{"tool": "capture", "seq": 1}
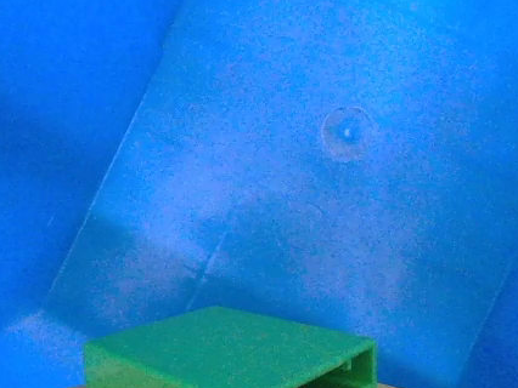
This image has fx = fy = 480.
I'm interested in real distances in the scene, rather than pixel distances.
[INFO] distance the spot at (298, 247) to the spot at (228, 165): 0.033 m
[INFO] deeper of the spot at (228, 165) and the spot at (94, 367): the spot at (228, 165)
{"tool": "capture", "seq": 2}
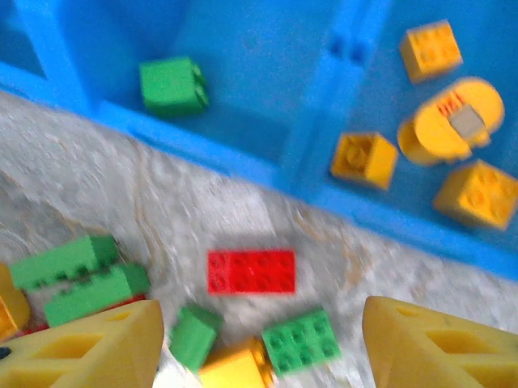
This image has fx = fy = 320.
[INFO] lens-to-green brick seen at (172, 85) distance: 0.228 m
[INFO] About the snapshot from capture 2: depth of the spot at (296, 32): 0.260 m
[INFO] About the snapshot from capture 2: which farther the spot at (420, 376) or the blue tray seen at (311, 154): the blue tray seen at (311, 154)
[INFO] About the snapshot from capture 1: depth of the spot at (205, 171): 0.148 m
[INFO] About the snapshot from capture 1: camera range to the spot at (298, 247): 0.146 m
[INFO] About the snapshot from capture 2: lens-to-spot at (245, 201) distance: 0.251 m
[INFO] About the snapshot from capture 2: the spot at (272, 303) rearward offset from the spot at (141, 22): 0.033 m
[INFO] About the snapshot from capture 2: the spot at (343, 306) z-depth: 0.238 m
